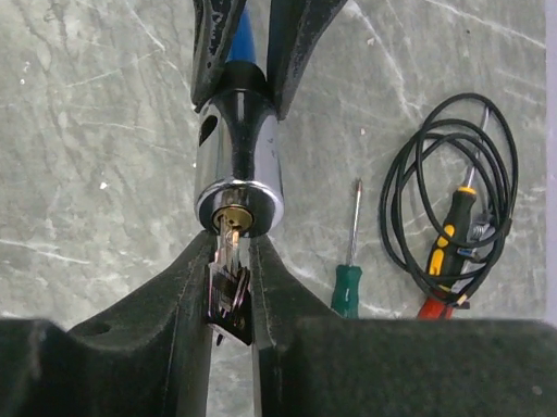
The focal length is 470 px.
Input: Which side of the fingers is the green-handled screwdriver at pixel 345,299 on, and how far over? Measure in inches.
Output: right 3.4
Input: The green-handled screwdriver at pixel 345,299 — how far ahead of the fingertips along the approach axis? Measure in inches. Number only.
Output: 4.0
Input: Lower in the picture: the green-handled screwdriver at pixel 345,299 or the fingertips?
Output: the green-handled screwdriver at pixel 345,299
